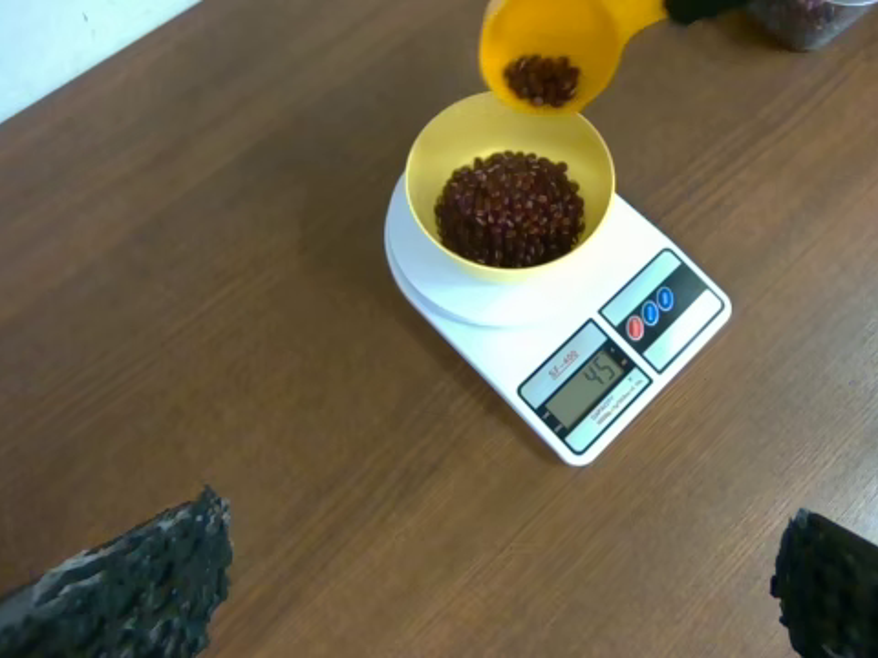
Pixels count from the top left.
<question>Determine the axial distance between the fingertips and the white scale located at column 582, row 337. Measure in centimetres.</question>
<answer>26.3 centimetres</answer>
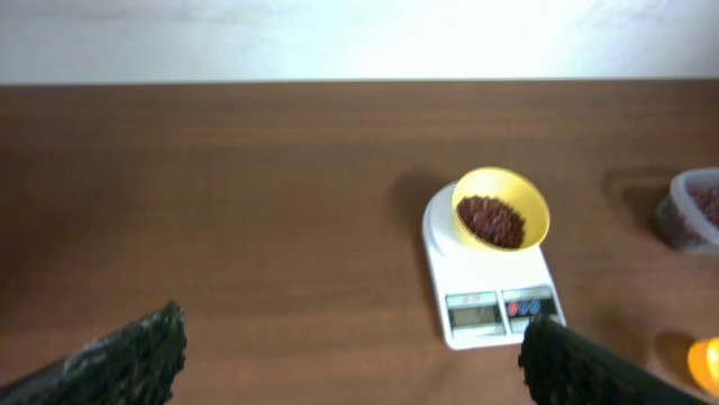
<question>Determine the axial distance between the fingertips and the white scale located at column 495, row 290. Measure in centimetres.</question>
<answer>29.2 centimetres</answer>
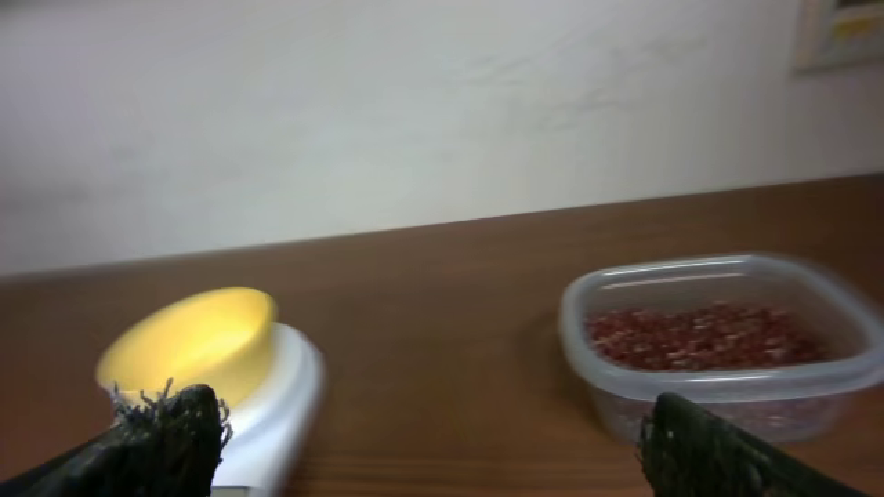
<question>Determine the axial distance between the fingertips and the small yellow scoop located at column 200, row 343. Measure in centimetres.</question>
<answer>24.1 centimetres</answer>
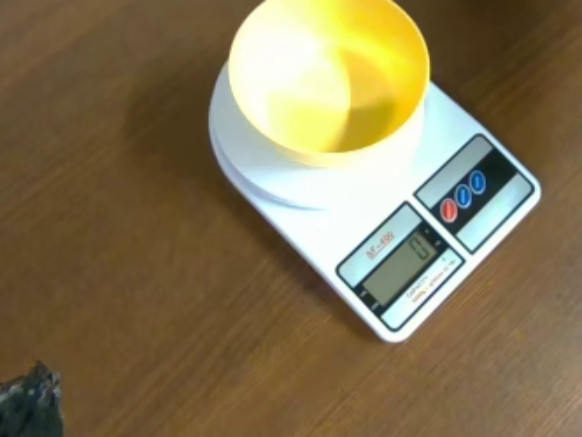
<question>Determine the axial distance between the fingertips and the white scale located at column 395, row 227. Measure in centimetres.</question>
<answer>26.0 centimetres</answer>
